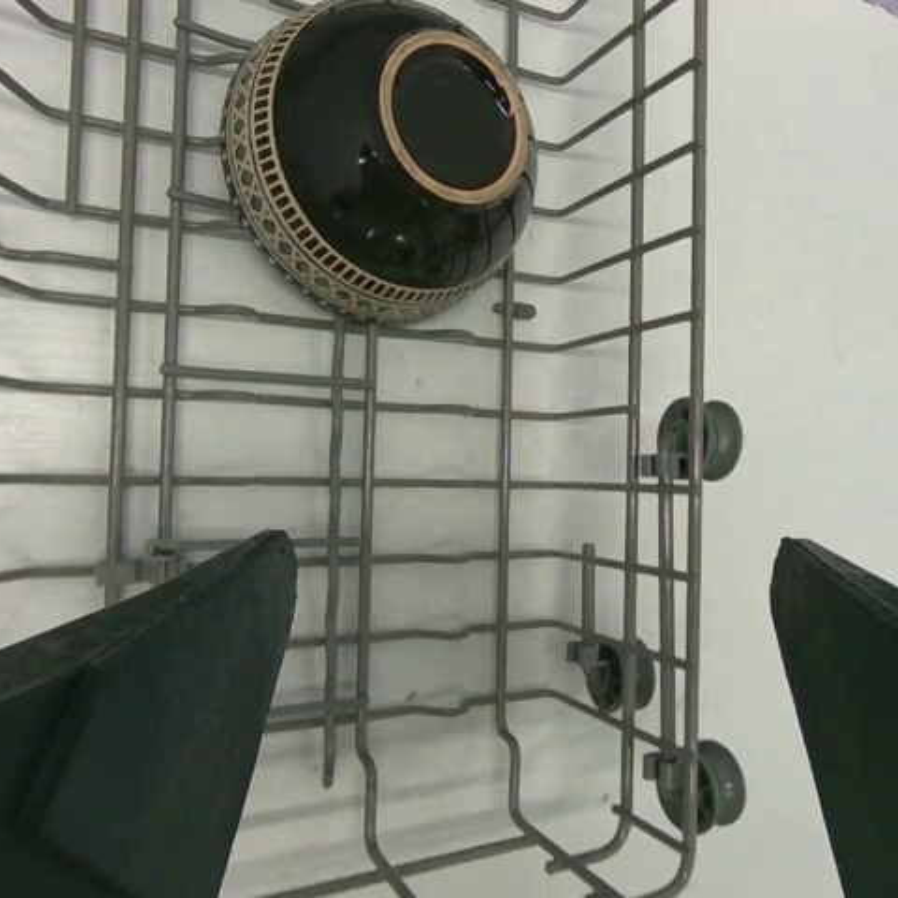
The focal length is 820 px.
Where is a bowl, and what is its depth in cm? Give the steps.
Position in the image: (380, 148)
Edges: (272, 261), (486, 47)
Span in the image = √((486 - 272)² + (261 - 47)²) = 303 px
True span ≈ 9.7 cm
Depth = focal length · true span / span in the image = 820 · 9.7 / 303 = 26.3 cm
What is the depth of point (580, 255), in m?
0.36
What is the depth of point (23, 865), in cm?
7.1
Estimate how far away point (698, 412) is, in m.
0.27
